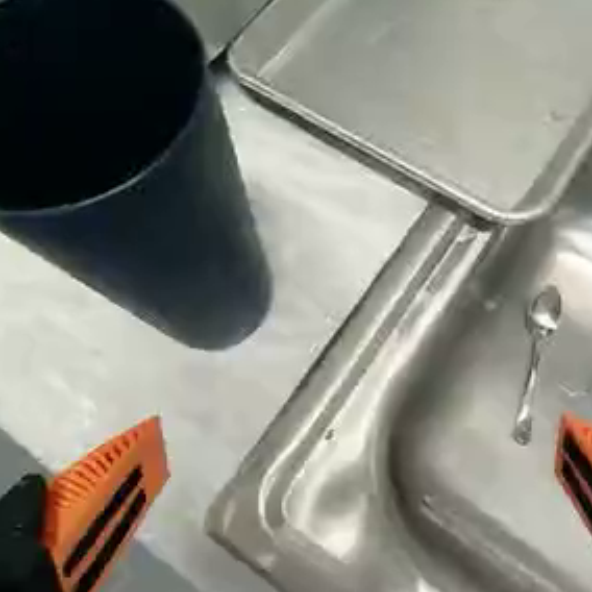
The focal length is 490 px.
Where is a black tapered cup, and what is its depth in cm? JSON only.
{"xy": [67, 117], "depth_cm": 18.5}
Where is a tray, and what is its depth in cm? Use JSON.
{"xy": [465, 38], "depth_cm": 33.7}
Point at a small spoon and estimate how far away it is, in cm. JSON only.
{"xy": [543, 313], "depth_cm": 48.2}
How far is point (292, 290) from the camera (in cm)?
28.3
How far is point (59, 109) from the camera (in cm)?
18.1
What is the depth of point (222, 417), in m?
0.265
